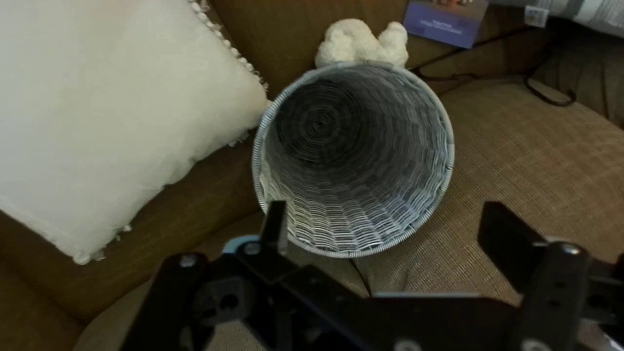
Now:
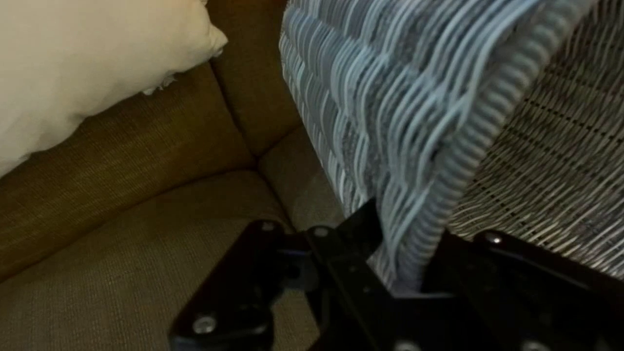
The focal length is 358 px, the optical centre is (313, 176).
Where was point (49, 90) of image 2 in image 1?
[181, 142]
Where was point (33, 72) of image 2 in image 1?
[174, 132]
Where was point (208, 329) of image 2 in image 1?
on the gripper
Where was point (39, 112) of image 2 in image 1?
[174, 156]
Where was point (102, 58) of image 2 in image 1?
[208, 121]
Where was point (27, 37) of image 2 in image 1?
[173, 113]
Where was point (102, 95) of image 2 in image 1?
[207, 145]
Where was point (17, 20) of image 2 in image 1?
[169, 105]
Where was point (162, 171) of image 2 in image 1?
[241, 202]
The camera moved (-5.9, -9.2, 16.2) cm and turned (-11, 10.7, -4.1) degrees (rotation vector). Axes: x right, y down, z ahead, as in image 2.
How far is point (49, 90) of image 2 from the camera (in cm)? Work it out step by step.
Same point in image 1: (181, 142)
Lens distortion: small
With the camera's turn undone = (181, 142) rotated by (11, -10.7, 4.1) degrees = (96, 50)
Parallax in x = 96 - 49 = 47 px
Pixels from centre = 96 - 313 = -217 px
Depth = (focal length × move right - pixels from centre × move ahead) / parallax = (358 × (-5.9) - (-217) × 16.2) / 47 = (-2112.2 - (-3515.4)) / 47 = 1403.2 / 47 = 29.9 cm
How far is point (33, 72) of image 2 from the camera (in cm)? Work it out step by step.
Same point in image 1: (174, 132)
Lens distortion: small
With the camera's turn undone = (174, 132) rotated by (11, -10.7, 4.1) degrees = (87, 37)
Parallax in x = 87 - 33 = 54 px
Pixels from centre = 87 - 313 = -226 px
Depth = (focal length × move right - pixels from centre × move ahead) / parallax = (358 × (-5.9) - (-226) × 16.2) / 54 = (-2112.2 - (-3661.2)) / 54 = 1549 / 54 = 28.7 cm
